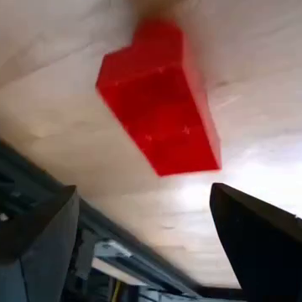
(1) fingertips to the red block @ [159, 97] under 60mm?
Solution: Yes.
